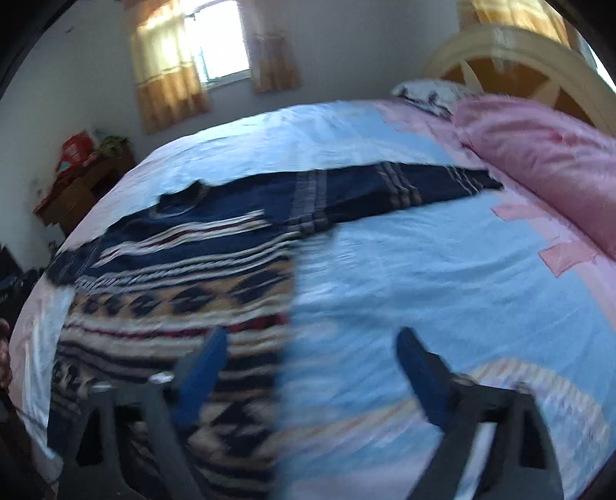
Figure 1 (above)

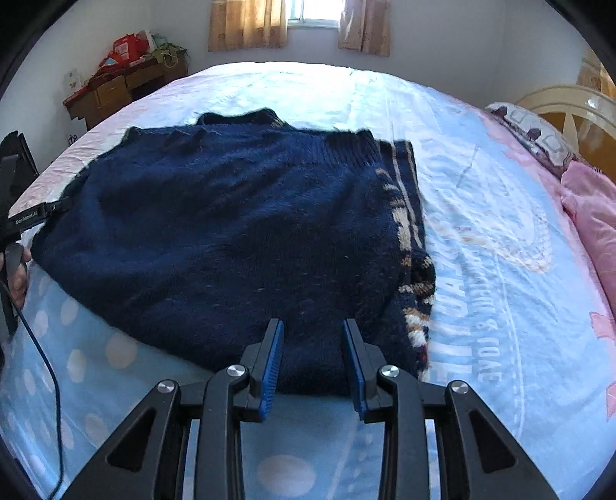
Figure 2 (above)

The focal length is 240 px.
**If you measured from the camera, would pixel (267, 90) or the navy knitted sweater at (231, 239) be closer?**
The navy knitted sweater at (231, 239).

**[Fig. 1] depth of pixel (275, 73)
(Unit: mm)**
1480 mm.

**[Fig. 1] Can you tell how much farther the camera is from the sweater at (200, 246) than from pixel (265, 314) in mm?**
92 mm.

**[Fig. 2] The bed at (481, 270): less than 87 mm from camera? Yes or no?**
No.

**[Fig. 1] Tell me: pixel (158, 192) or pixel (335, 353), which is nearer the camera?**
Pixel (335, 353).

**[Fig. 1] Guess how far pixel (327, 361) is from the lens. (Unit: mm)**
179 mm.

